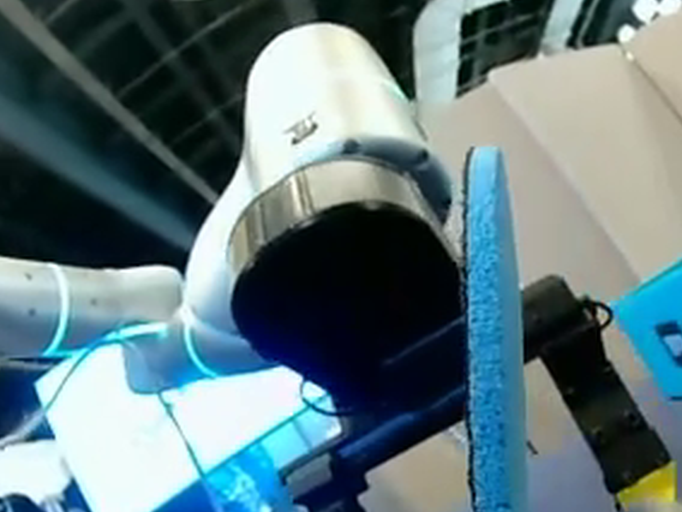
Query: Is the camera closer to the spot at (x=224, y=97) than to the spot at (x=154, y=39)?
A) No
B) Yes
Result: A
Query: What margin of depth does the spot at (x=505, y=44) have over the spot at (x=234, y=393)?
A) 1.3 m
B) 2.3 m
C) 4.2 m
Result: C
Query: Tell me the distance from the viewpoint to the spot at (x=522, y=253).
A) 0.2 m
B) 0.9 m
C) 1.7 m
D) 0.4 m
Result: C
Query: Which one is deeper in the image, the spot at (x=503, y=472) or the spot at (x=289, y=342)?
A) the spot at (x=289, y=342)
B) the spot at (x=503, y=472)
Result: A
